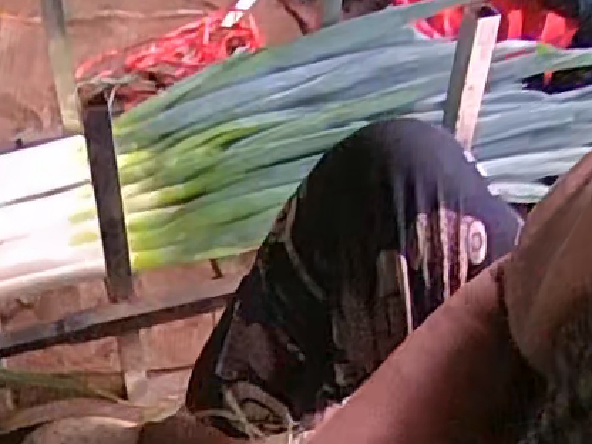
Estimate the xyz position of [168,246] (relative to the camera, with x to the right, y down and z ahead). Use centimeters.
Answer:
(-13.5, 2.6, 82.8)

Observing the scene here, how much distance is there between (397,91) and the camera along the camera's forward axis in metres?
0.96

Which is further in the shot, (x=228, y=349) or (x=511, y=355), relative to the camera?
(x=228, y=349)

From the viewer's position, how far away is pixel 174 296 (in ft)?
2.66

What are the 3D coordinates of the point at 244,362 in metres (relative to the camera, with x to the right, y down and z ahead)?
(-0.048, 0.129, 0.721)

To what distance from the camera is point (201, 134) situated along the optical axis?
3.058ft

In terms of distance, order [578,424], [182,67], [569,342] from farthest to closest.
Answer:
[182,67], [569,342], [578,424]

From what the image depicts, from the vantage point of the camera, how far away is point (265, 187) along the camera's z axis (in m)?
0.84

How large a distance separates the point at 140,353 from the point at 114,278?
0.757 ft

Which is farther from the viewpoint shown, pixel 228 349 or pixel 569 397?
pixel 228 349

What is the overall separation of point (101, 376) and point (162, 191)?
0.26 m

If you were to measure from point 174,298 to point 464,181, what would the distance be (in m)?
0.35

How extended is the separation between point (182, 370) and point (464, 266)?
52.0cm

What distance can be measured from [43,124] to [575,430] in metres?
1.25

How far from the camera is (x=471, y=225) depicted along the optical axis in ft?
1.85

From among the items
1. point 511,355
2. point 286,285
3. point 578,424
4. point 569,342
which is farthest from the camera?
point 286,285

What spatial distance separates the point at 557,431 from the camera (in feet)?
1.00

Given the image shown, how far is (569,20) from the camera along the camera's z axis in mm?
1251

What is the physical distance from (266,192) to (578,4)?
27.20 inches

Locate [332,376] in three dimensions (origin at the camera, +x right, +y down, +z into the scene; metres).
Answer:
(0.031, 0.133, 0.678)

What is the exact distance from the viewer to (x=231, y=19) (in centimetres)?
159.5

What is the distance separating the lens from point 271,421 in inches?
29.02

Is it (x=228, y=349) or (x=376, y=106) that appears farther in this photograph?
(x=376, y=106)
